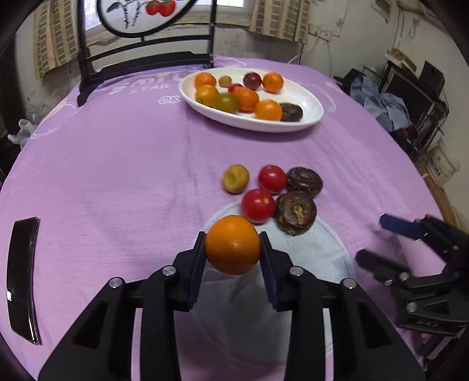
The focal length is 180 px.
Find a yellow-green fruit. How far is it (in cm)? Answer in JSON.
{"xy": [235, 178], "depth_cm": 16.3}
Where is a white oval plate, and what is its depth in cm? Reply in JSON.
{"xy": [308, 123], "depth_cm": 21.7}
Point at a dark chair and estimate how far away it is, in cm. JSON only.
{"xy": [147, 59], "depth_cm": 32.4}
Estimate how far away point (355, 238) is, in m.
0.161
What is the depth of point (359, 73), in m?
0.749
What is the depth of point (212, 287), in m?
0.126
